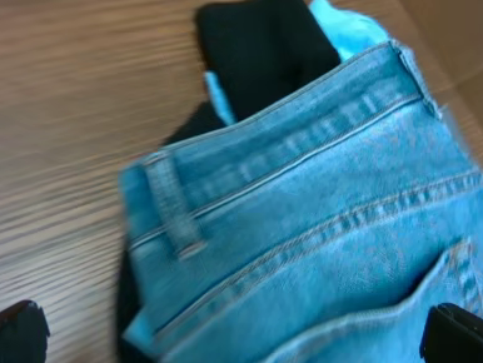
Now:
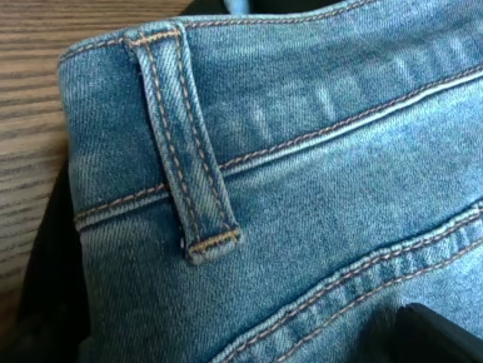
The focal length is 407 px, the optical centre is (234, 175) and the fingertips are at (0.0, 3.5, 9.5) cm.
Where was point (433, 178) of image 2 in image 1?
[310, 203]
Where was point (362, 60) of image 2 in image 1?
[268, 145]
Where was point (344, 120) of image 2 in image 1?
[256, 180]
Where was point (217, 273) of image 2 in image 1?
[191, 264]
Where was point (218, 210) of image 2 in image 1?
[188, 235]
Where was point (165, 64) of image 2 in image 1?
[160, 171]
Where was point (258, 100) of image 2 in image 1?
[208, 179]
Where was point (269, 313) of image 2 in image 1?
[219, 281]
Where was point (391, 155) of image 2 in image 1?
[285, 194]
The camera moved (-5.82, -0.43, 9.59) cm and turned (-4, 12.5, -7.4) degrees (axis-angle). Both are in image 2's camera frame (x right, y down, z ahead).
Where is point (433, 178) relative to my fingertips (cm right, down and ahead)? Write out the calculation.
Match in image 1: (310, 203)
Lens distortion: small
With the camera's turn undone = (310, 203) rotated by (4, -12.5, 7.4) degrees = (218, 178)
Parallax in x = 218 - 433 = -215 px
Pixels from centre = 218 - 234 = -16 px
Depth = (focal length × move right - pixels from centre × move ahead) / parallax = (407 × (-5.82) - (-16) × 9.59) / (-215) = (-2368.74 - (-153.44)) / (-215) = -2215.3 / (-215) = 10.3 cm
Right of the camera = (x - centre x) × depth / focal length = (433 - 234) × 10.3 / 407 = 5.0 cm
Down from the camera = (y - centre y) × depth / focal length = (178 - 175) × 10.3 / 407 = 0.1 cm
Offset = (right, down, depth) - fingertips = (5.0, 0.1, 10.3) - (0.0, 3.5, 9.5) = (5.0, -3.4, 0.8) cm
Between the fingers? no
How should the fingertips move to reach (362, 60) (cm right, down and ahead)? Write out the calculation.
Match in image 1: (268, 145)
Lens distortion: small
With the camera's turn undone = (268, 145) rotated by (4, -12.5, 7.4) degrees = (184, 115)
Parallax in x = 184 - 362 = -178 px
Pixels from centre = 184 - 234 = -50 px
Depth = (focal length × move right - pixels from centre × move ahead) / parallax = (407 × (-5.82) - (-50) × 9.59) / (-178) = (-2368.74 - (-479.5)) / (-178) = -1889.24 / (-178) = 10.6 cm
Right of the camera = (x - centre x) × depth / focal length = (362 - 234) × 10.6 / 407 = 3.3 cm
Down from the camera = (y - centre y) × depth / focal length = (60 - 175) × 10.6 / 407 = -3.0 cm
Offset = (right, down, depth) - fingertips = (3.3, -3.0, 10.6) - (0.0, 3.5, 9.5) = (3.3, -6.5, 1.1) cm
Between the fingers? no
